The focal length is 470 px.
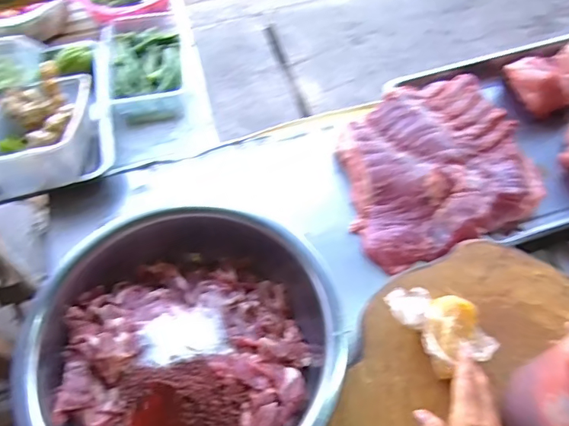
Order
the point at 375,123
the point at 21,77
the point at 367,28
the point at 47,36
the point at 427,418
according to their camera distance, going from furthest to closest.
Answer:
the point at 367,28
the point at 47,36
the point at 21,77
the point at 375,123
the point at 427,418

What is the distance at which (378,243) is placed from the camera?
74.8cm

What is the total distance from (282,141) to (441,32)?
1613 millimetres

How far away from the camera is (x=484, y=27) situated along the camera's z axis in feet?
6.69

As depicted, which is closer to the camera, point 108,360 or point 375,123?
point 108,360

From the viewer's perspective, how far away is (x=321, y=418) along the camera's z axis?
50.0cm

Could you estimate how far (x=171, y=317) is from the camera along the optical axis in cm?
59.5

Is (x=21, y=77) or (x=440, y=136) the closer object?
(x=440, y=136)

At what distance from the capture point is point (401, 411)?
1.762 feet

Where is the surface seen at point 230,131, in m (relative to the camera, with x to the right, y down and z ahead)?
(-0.222, -0.332, 1.918)

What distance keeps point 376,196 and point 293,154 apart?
0.577 feet

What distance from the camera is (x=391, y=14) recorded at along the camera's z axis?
2178 millimetres

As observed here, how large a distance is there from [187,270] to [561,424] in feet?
1.61

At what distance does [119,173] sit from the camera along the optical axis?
84.6cm

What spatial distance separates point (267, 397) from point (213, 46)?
6.171 feet

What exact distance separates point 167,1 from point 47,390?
86.8 centimetres

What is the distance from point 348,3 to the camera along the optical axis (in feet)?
7.24

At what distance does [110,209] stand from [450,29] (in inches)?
73.82

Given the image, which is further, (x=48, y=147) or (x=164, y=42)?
(x=164, y=42)

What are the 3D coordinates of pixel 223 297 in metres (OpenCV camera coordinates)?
(-0.085, 0.117, 0.649)

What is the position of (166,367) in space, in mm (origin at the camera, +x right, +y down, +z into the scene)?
(-141, 184, 558)

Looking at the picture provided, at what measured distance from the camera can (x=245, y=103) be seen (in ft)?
6.55

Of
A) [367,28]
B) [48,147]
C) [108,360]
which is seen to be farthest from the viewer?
[367,28]
